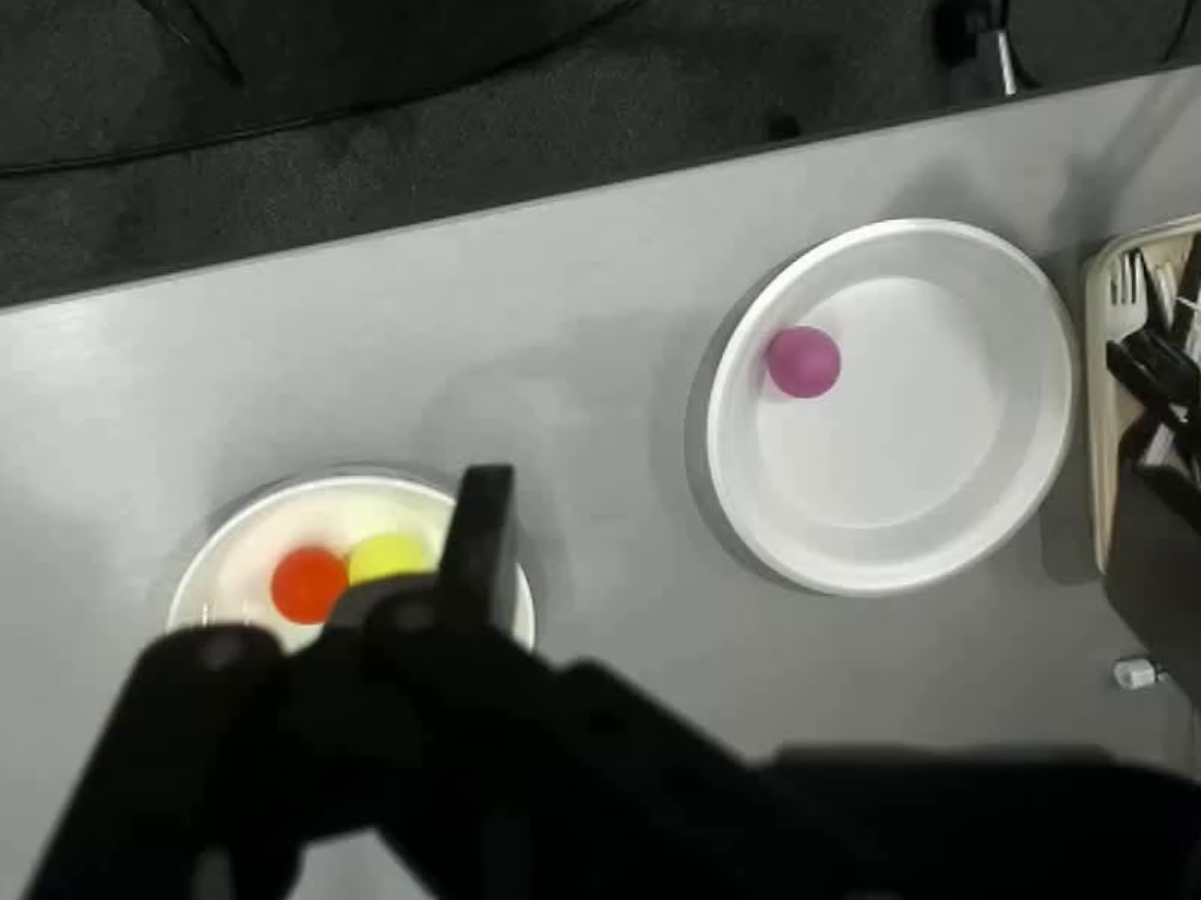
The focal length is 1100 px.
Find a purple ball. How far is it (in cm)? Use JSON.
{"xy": [801, 355], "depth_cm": 59.4}
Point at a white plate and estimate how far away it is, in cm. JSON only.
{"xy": [887, 476], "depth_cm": 66.1}
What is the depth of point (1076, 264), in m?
0.65
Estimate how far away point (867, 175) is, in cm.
60.3
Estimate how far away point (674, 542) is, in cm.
64.7
